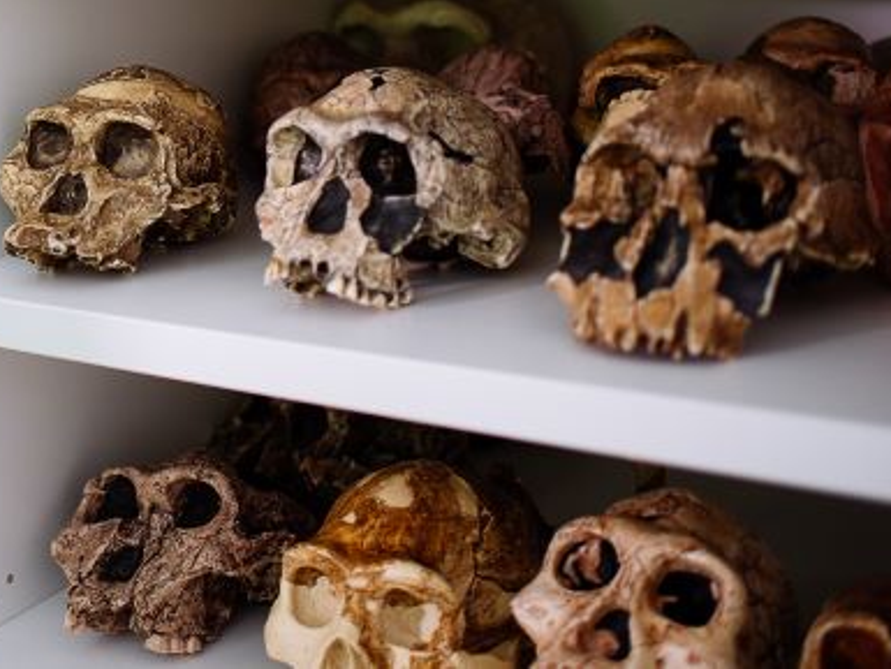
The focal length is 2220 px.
Input: Camera-to-skull at pixel (709, 211) range?
Output: 1.24 meters
Input: Camera-to-pixel (484, 186) range?
Output: 1.34 meters
Input: Camera-to-pixel (197, 188) range?
Output: 1.45 meters
Input: Camera-to-pixel (89, 52) range?
Output: 1.54 meters
Input: Camera-to-pixel (15, 383) range?
Output: 1.51 meters
